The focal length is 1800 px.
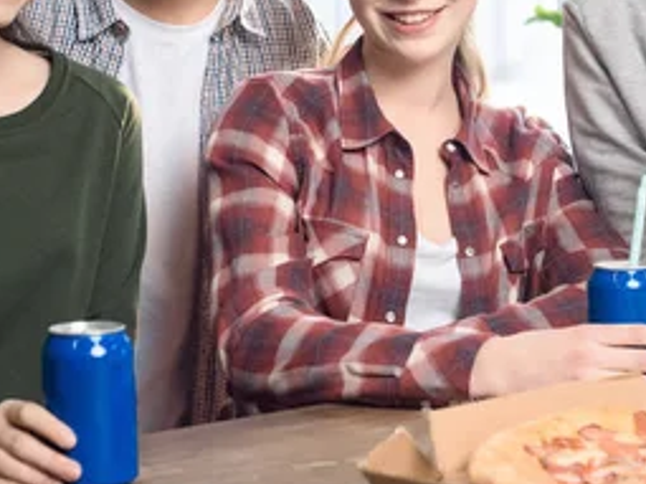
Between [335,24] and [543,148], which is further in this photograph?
[335,24]

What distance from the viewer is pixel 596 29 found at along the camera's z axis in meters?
2.13

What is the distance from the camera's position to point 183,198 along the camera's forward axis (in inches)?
90.8

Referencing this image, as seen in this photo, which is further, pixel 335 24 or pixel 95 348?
pixel 335 24

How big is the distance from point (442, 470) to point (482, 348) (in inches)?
14.5

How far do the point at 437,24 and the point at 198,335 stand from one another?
572 millimetres

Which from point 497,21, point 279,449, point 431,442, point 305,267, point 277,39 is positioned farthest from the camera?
point 497,21

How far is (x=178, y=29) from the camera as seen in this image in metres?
2.34

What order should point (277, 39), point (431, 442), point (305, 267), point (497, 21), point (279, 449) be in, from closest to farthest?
point (431, 442), point (279, 449), point (305, 267), point (277, 39), point (497, 21)

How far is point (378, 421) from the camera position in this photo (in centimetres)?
163

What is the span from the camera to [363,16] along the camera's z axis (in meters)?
1.97

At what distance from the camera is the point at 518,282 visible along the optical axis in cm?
196

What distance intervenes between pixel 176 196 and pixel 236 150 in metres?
0.45

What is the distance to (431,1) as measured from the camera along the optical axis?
1.94 m

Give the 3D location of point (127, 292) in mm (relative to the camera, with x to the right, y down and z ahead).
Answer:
(-206, 53, 1923)

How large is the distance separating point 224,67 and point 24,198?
0.54 m

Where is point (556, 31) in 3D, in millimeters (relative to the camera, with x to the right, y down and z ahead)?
(520, -469, 3981)

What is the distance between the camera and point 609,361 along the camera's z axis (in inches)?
60.7

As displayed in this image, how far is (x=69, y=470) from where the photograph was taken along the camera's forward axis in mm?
1386

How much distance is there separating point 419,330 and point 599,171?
0.45 metres

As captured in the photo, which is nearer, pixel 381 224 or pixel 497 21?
pixel 381 224

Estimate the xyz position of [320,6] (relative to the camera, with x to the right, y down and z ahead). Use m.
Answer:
(-0.01, -0.54, 4.10)

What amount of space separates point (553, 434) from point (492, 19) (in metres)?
2.70
